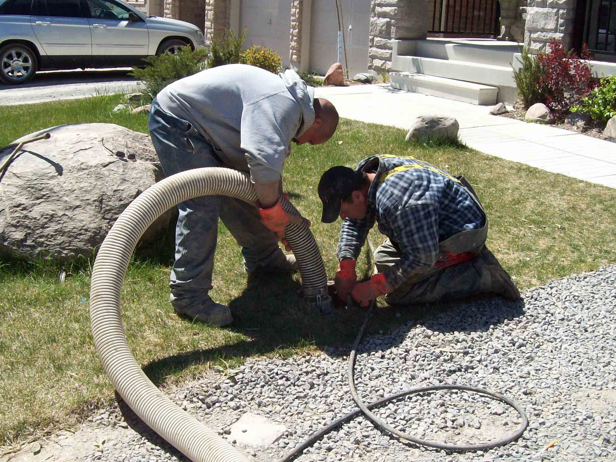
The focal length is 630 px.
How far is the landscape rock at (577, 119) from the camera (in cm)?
876.6
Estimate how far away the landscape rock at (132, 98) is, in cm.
999.2
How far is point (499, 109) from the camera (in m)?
9.781
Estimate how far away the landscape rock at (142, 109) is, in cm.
913.3
